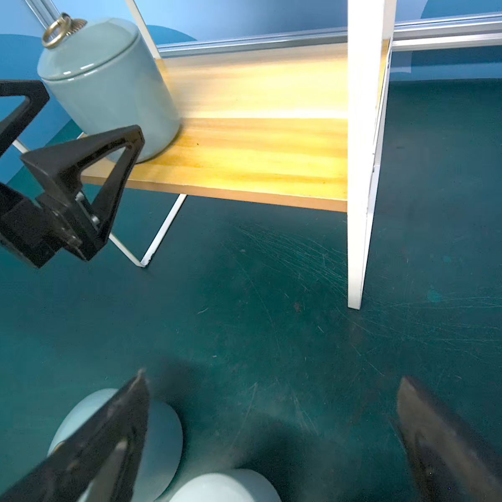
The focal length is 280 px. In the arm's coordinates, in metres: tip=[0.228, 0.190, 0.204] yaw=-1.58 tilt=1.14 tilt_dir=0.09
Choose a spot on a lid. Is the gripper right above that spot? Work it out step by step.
Lid: at (90, 44)
Spot straight below the gripper: (315, 450)
Error right in the image ≈ -0.115 m
Error up in the image ≈ 0.199 m
Image right, in the arm's axes = (cos(yaw), sin(yaw)) = (cos(-1.58), sin(-1.58)) = (-0.009, -1.000)
Image up, in the arm's axes = (-sin(yaw), cos(yaw)) = (1.000, -0.009)
Move = error right · image right + error up · image up = -0.115 · (-0.009, -1.000) + 0.199 · (1.000, -0.009) = (0.200, 0.113) m
Goal = tip + move = (0.228, 0.190) + (0.200, 0.113) = (0.428, 0.303) m
Distance to move = √(0.200² + 0.113²) = 0.230 m
Lined up (within 0.02 m)? 0.230 ≥ 0.02, so no
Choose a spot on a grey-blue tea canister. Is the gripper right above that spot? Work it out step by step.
Grey-blue tea canister: at (98, 72)
Spot straight below the gripper: (315, 450)
Error right in the image ≈ -0.111 m
Error up in the image ≈ 0.183 m
Image right, in the arm's axes = (cos(yaw), sin(yaw)) = (cos(-1.58), sin(-1.58)) = (-0.009, -1.000)
Image up, in the arm's axes = (-sin(yaw), cos(yaw)) = (1.000, -0.009)
Move = error right · image right + error up · image up = -0.111 · (-0.009, -1.000) + 0.183 · (1.000, -0.009) = (0.184, 0.109) m
Goal = tip + move = (0.228, 0.190) + (0.184, 0.109) = (0.412, 0.299) m
Distance to move = √(0.184² + 0.109²) = 0.214 m
Lined up (within 0.02 m)? 0.214 ≥ 0.02, so no
